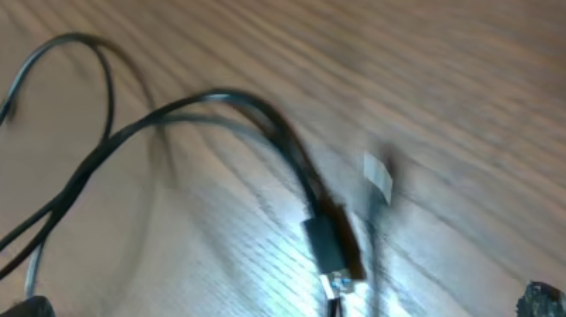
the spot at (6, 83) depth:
37 cm.
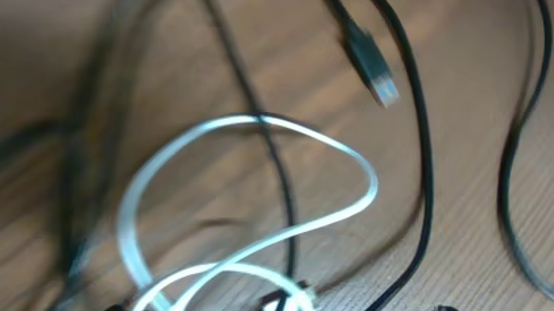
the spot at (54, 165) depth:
19 cm.
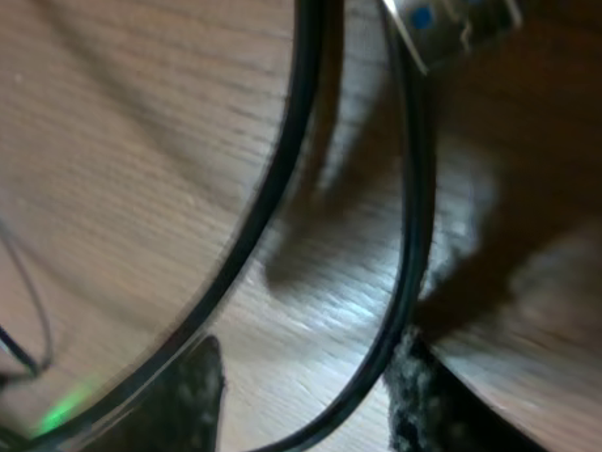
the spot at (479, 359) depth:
9 cm.
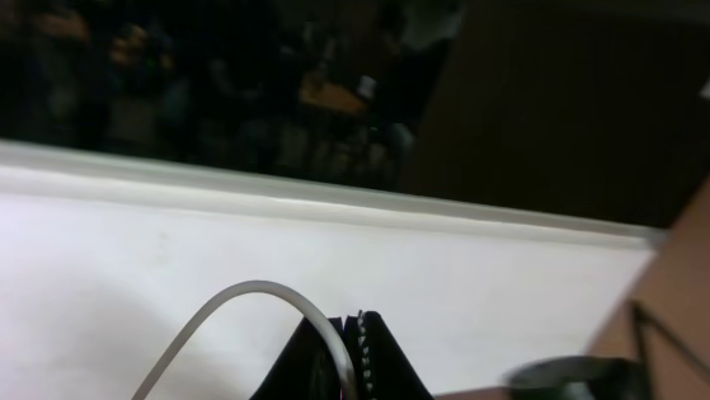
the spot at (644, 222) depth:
88 cm.
